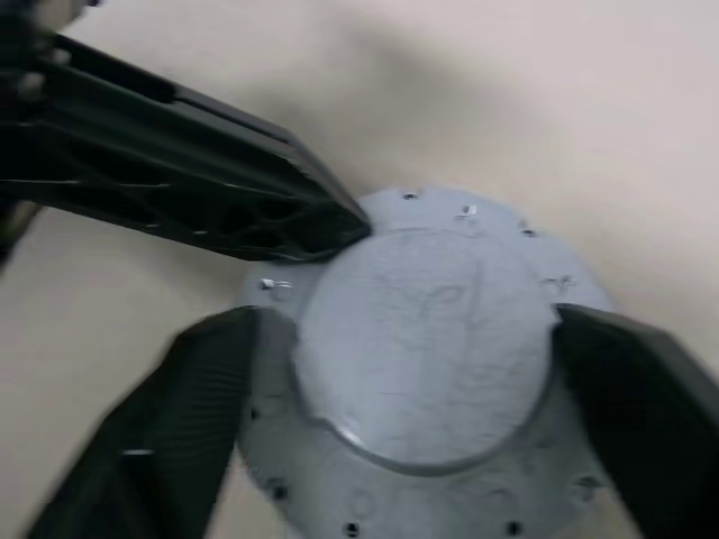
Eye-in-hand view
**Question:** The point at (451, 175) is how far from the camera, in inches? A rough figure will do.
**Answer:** Its depth is about 6 inches.

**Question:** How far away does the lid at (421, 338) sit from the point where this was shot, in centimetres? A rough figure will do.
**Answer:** It's 9 centimetres away.

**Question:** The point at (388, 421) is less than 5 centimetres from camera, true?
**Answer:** no

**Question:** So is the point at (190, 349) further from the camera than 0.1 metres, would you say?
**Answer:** no

